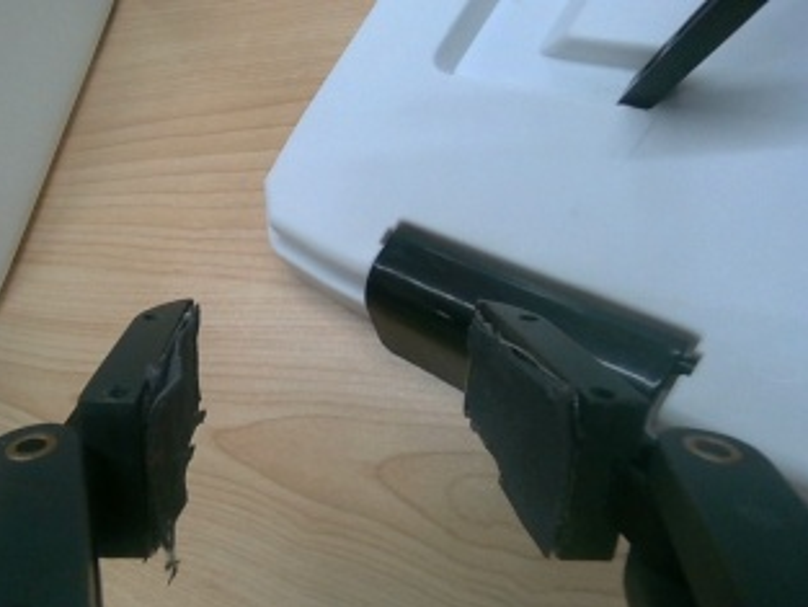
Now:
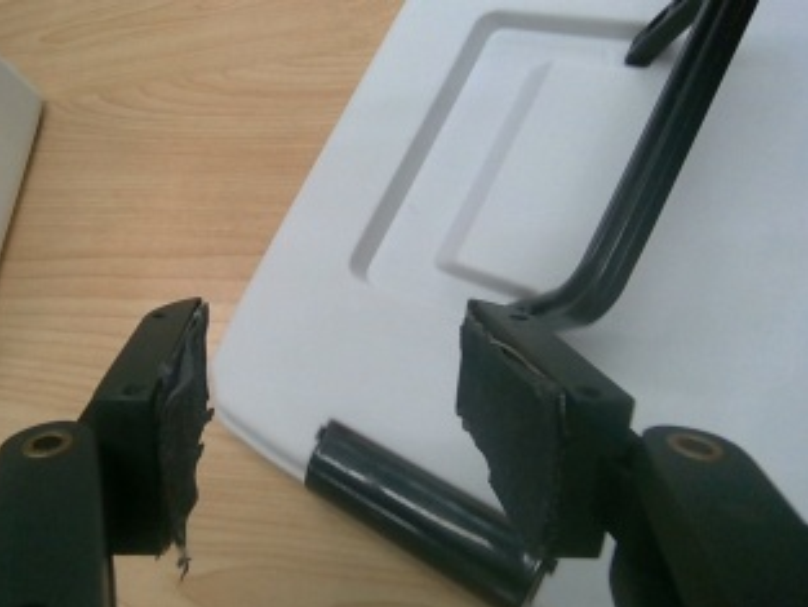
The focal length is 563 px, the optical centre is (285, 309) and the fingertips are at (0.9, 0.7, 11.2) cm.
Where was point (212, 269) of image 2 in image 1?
[277, 118]
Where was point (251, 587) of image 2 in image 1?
[294, 438]
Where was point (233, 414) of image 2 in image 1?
[286, 229]
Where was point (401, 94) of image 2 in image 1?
out of view
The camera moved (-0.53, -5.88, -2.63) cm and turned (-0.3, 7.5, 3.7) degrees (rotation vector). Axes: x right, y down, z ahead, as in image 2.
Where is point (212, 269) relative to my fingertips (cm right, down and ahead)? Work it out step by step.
In image 1: (277, 118)
Lens distortion: small
Without the rotation = (277, 118) rotated by (0.3, -7.5, -3.7) degrees = (190, 116)
Parallax in y = 116 - 269 = -153 px
Pixels from centre = 116 - 309 = -193 px
Depth = (focal length * move down - pixels from centre * move ahead) / parallax = (563 * (-5.88) - (-193) * (-2.63)) / (-153) = (-3310.44 - 507.59) / (-153) = -3818.03 / (-153) = 25.0 cm
Right of the camera = (x - centre x) * depth / focal length = (212 - 285) * 25.0 / 563 = -3.2 cm
Down from the camera = (y - centre y) * depth / focal length = (269 - 309) * 25.0 / 563 = -1.8 cm
Offset = (right, down, depth) - fingertips = (-3.2, -1.8, 25.0) - (0.9, 0.7, 11.2) = (-4.1, -2.5, 13.8) cm
Between the fingers? no
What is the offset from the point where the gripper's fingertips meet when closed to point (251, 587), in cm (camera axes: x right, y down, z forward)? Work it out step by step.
In image 1: (294, 438)
Lens distortion: small
Without the rotation = (294, 438) rotated by (0.3, -7.5, -3.7) degrees = (228, 437)
Parallax in y = 437 - 587 = -150 px
Pixels from centre = 437 - 309 = 128 px
Depth = (focal length * move down - pixels from centre * move ahead) / parallax = (563 * (-5.88) - 128 * (-2.63)) / (-150) = (-3310.44 - (-336.64)) / (-150) = -2973.8 / (-150) = 19.8 cm
Right of the camera = (x - centre x) * depth / focal length = (251 - 285) * 19.8 / 563 = -1.2 cm
Down from the camera = (y - centre y) * depth / focal length = (587 - 309) * 19.8 / 563 = 9.8 cm
Offset = (right, down, depth) - fingertips = (-1.2, 9.8, 19.8) - (0.9, 0.7, 11.2) = (-2.1, 9.1, 8.6) cm
Between the fingers? no
